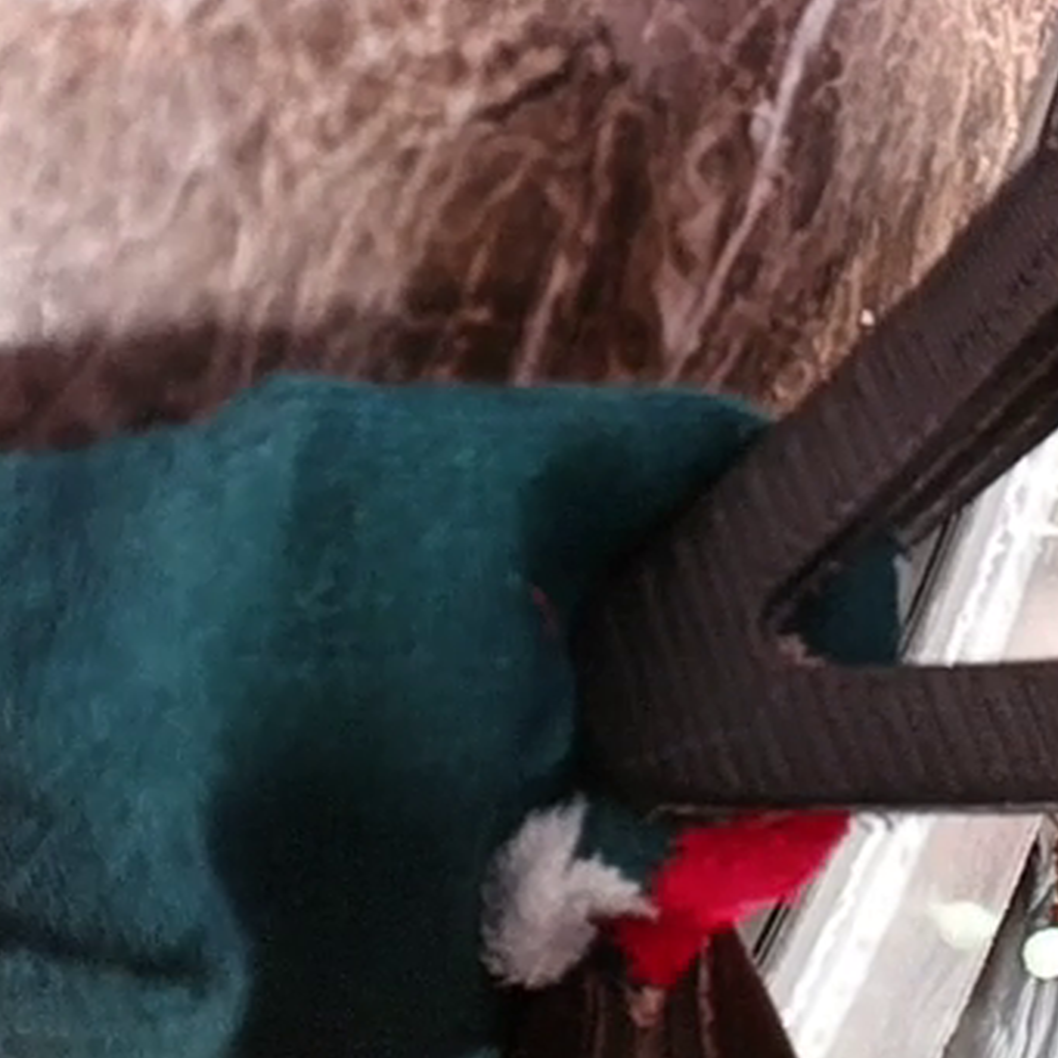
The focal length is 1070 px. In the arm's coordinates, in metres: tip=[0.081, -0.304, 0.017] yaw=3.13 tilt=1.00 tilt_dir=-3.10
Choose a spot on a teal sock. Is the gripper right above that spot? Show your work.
Teal sock: pixel (63, 733)
Where the gripper would land: (570, 910)
Offset right in the picture ≈ -0.041 m
Offset up in the picture ≈ 0.050 m
Picture right, in the arm's axes = (cos(yaw), sin(yaw)) = (cos(3.13), sin(3.13)) = (-1.000, 0.012)
Picture up, in the arm's axes = (-sin(yaw), cos(yaw)) = (-0.012, -1.000)
Move = offset right × picture right + offset up × picture up = -0.041 × (-1.000, 0.012) + 0.050 × (-0.012, -1.000) = (0.040, -0.050) m
New position = tip + move = (0.081, -0.304) + (0.040, -0.050) = (0.121, -0.354) m
Length of the move = √(0.040² + (-0.050)²) = 0.064 m
Lined up (within 0.02 m)? 0.064 ≥ 0.02, so no
